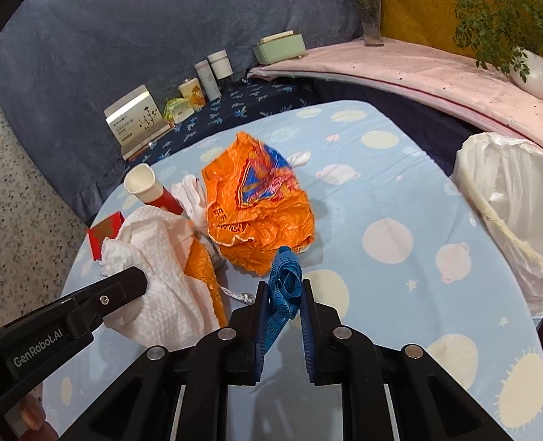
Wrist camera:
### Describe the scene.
A black gripper reaches over a table covered with a light blue cloth with pale polka dots, holding something dark blue. Beyond it are a crumpled orange bag, a crumpled white bag or cloth and several small containers. A white plastic-lined container sits at the right edge, and there is greenery at the top right.

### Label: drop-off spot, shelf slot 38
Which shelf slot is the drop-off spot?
The drop-off spot is shelf slot 38.

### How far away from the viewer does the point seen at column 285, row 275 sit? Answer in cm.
Approximately 11.6cm

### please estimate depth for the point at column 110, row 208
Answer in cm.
Approximately 46.0cm

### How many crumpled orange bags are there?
One

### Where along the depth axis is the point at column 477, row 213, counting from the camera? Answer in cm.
Approximately 16.4cm

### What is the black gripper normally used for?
Grasping and picking up objects

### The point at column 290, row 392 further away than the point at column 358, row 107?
No

